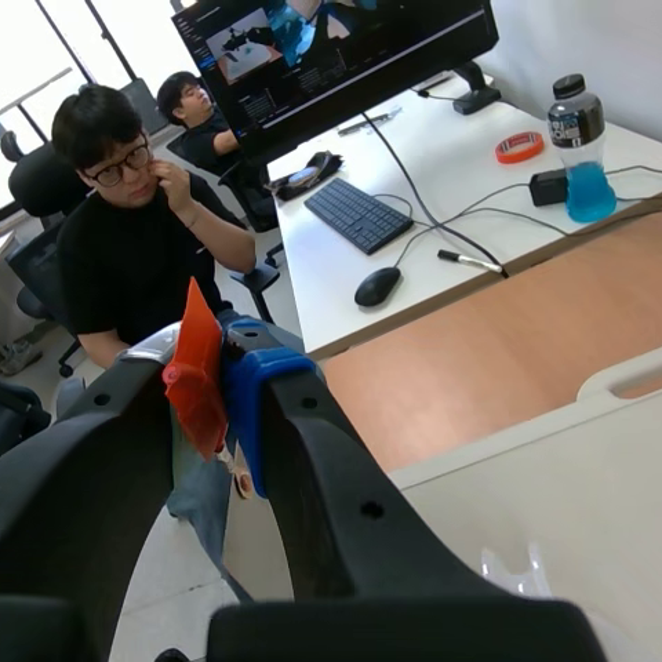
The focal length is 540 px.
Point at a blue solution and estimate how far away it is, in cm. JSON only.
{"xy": [592, 203], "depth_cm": 83.1}
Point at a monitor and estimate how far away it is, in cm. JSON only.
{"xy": [291, 68], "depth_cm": 116.8}
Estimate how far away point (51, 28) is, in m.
2.918
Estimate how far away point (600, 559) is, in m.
0.307
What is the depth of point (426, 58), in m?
1.150
